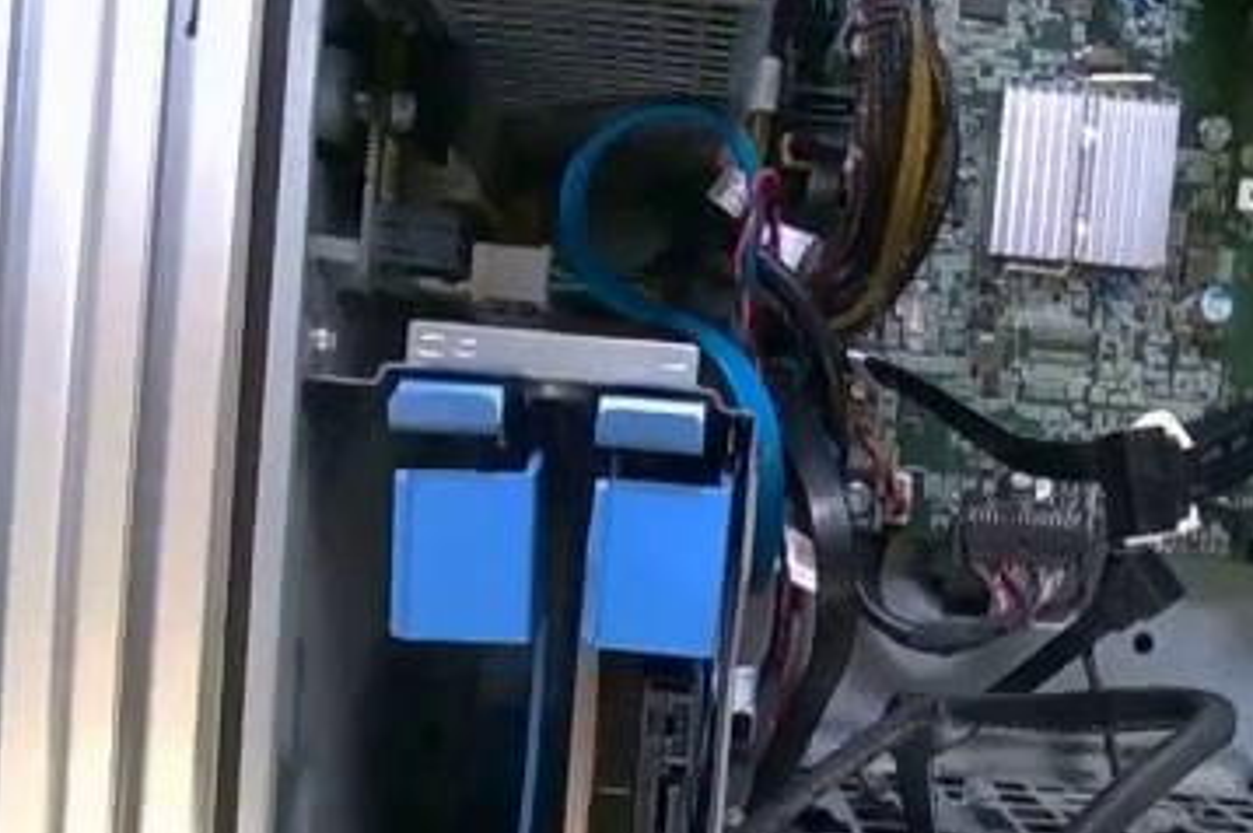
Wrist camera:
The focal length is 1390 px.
To set a cup down right next to the green motherboard seen at (x=1226, y=40), which side of the image should it go on, left or right?
=> right
From the viewpoint of someone looking out from the camera, is the perforated grey metal cage seen at (x=1188, y=824) on their left or right?
=> right
One person says the finned silver heatsink seen at (x=1083, y=173) is left of the disk seen at (x=652, y=561) in the camera view; another says right. Which word did the mistaken person use: left or right?
=> left
Sweeping the disk seen at (x=652, y=561) closer to the finned silver heatsink seen at (x=1083, y=173): fingers go on which side of the disk seen at (x=652, y=561), left or right, in the camera view?
=> left
